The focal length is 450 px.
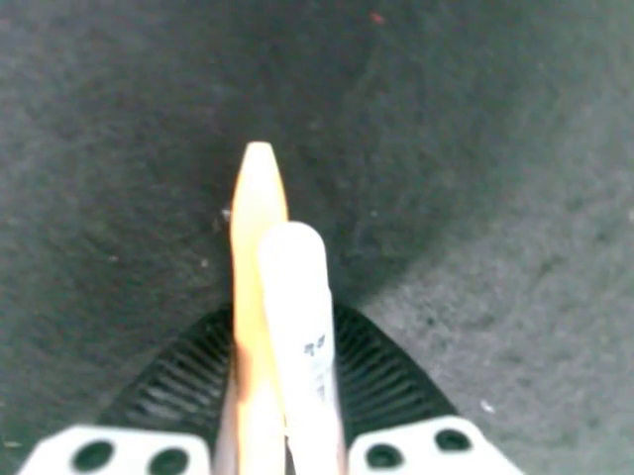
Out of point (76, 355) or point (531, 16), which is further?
point (76, 355)

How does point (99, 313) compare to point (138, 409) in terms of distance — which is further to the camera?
point (99, 313)

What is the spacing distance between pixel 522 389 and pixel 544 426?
0.75 inches

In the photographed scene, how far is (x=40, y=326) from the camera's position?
0.419ft

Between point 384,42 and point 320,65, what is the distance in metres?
0.014

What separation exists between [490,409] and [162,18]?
0.468 ft

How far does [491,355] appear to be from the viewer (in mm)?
134

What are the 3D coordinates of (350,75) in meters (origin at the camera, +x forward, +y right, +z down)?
(0.099, 0.008, -0.034)

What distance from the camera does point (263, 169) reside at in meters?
0.105

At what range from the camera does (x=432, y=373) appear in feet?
0.450

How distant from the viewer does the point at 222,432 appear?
0.083m

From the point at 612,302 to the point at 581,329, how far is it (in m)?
0.011

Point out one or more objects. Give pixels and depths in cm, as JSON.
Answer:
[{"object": "orange pencil", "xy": [254, 247], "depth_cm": 10.6}]

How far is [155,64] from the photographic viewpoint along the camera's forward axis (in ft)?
0.320

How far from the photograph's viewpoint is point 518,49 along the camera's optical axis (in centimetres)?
9.7

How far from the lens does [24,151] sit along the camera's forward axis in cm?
10.5

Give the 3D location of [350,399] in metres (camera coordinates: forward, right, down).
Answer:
(0.090, 0.007, 0.034)
